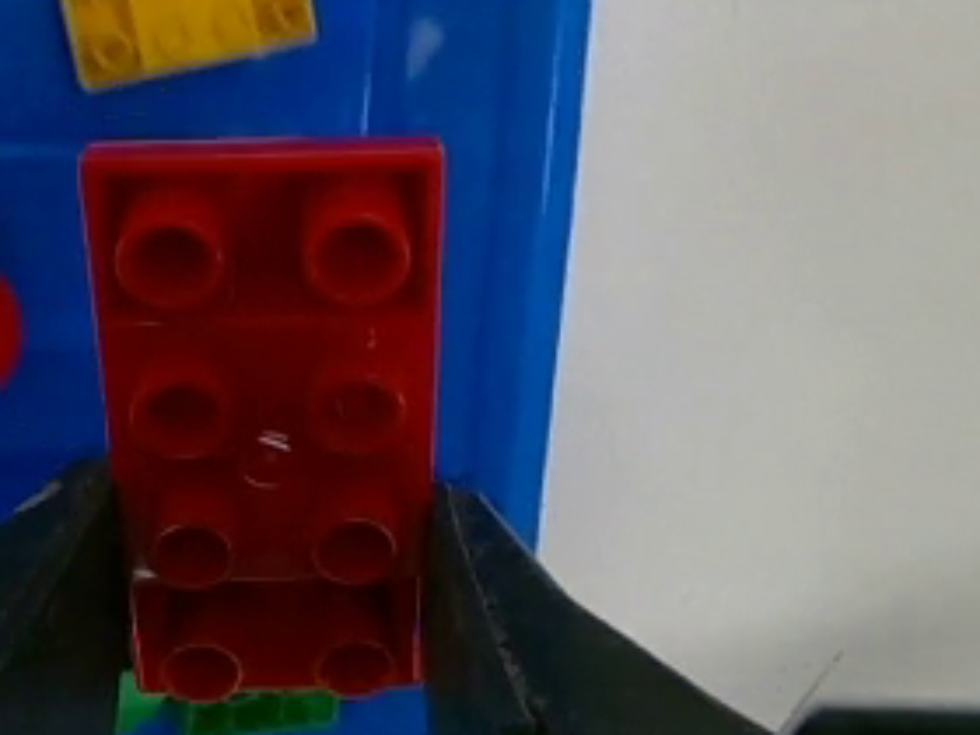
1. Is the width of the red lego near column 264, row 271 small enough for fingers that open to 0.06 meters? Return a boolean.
True
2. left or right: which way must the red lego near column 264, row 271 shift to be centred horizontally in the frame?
right
